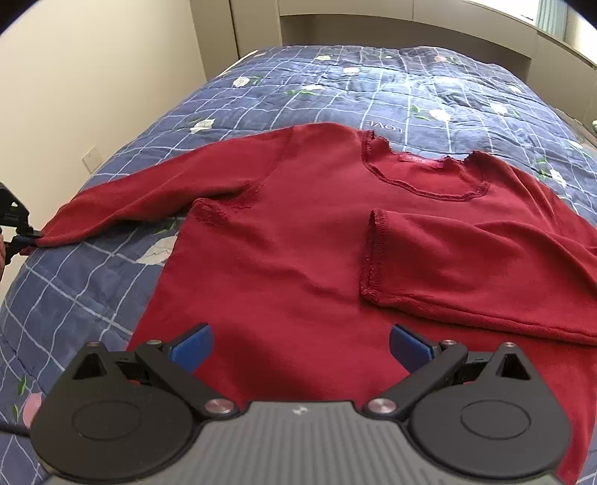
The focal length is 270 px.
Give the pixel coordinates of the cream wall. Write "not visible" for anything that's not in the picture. (93,93)
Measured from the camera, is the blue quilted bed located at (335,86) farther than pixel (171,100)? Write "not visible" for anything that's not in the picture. No
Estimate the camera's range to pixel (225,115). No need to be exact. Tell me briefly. Close to 438 mm.
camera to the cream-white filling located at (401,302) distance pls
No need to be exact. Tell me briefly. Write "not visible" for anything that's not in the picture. not visible
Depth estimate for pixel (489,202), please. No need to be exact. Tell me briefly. The camera is 246 mm from pixel (489,202).
